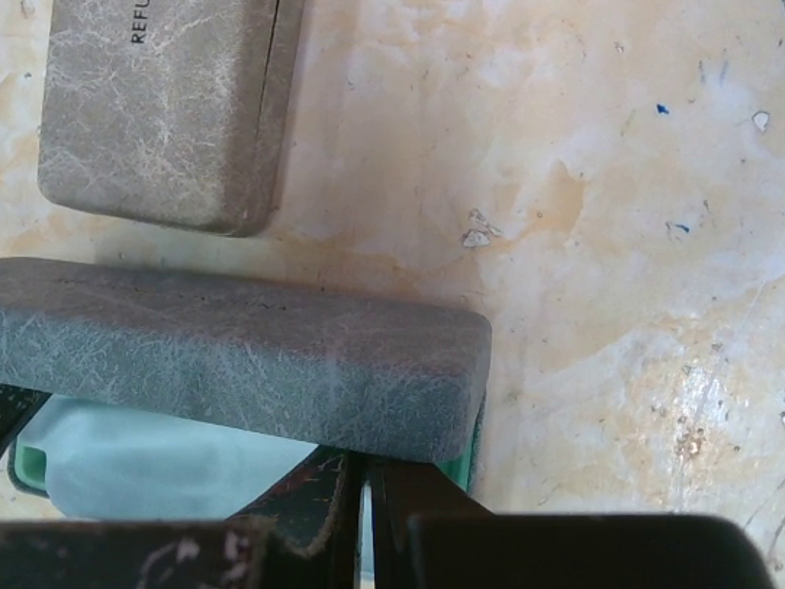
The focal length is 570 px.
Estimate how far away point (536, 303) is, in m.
0.172
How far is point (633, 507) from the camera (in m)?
0.169
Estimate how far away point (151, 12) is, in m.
0.158
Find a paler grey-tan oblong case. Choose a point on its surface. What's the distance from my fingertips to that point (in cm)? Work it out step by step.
Where the fingertips would meet: pixel (373, 414), depth ≈ 14.9 cm
Paler grey-tan oblong case: pixel (170, 74), depth ≈ 15.8 cm
Ahead = object depth - fingertip depth = 15.8 - 14.9 = 0.9 cm
Right of the fingertips ≈ -5.7 cm
Down from the fingertips ≈ -9.4 cm
Distance = sqrt(ahead^2 + right^2 + down^2) = sqrt(0.9^2 + (-5.7)^2 + (-9.4)^2) = 11.0 cm
